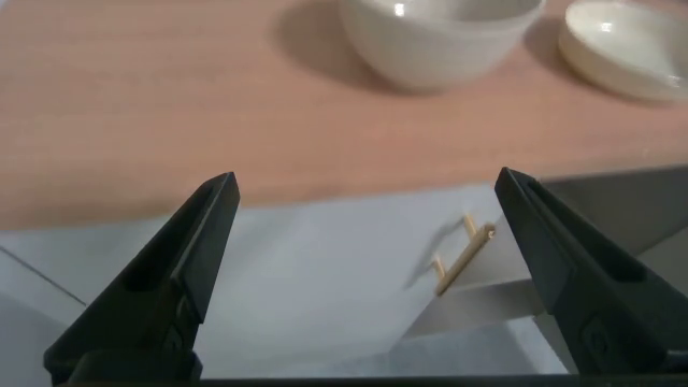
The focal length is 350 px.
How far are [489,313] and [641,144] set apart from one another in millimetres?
659

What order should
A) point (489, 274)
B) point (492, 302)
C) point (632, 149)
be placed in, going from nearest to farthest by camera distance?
point (632, 149), point (489, 274), point (492, 302)

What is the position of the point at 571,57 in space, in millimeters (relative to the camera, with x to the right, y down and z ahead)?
(192, -119, 292)

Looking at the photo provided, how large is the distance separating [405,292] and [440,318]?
38.7 centimetres

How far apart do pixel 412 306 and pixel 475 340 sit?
0.51 meters

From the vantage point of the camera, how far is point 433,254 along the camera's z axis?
372mm

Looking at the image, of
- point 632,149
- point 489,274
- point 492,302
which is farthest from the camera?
point 492,302

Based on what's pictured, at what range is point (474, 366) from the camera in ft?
2.89

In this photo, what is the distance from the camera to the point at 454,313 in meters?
0.80

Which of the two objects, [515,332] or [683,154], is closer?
[683,154]

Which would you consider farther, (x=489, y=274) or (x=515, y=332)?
(x=515, y=332)

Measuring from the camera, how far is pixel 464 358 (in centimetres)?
88.6

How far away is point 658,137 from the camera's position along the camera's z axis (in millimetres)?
245

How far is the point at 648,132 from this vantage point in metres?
0.25

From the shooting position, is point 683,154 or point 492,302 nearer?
point 683,154

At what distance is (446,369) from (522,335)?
236 millimetres

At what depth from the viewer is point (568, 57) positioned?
294 mm

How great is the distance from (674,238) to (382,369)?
63.1cm

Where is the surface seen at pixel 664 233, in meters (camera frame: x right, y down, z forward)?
(0.493, 0.054, 0.532)

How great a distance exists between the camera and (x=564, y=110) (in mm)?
251

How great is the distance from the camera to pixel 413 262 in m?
0.38

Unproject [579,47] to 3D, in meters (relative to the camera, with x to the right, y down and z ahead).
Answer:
(0.196, -0.125, 0.287)

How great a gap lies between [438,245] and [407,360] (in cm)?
62.4
